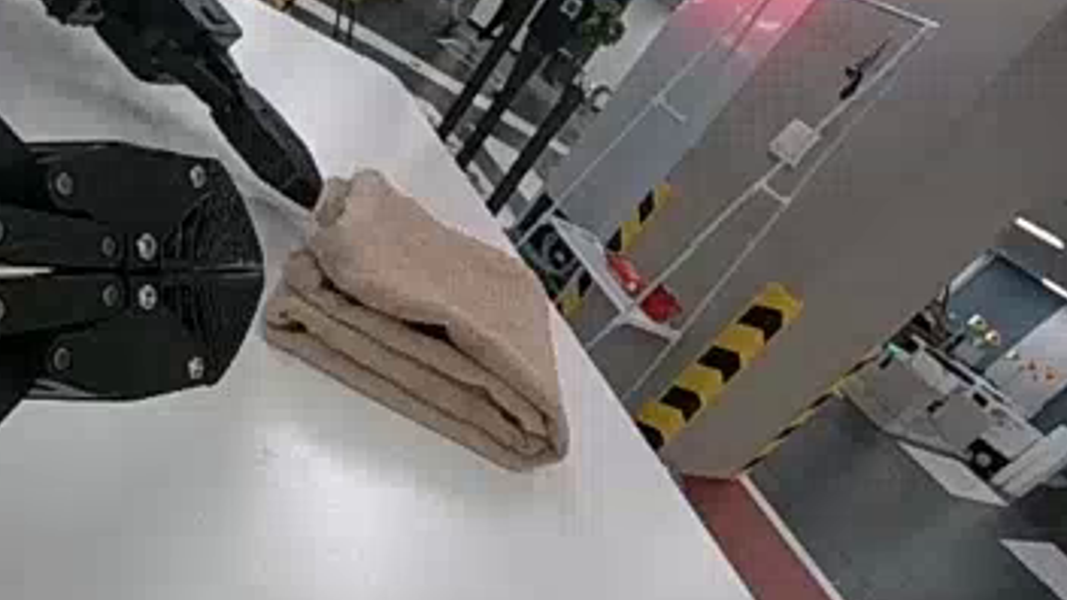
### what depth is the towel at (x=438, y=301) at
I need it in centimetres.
approx. 36.7 cm

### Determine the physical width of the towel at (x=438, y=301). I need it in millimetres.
approx. 165 mm

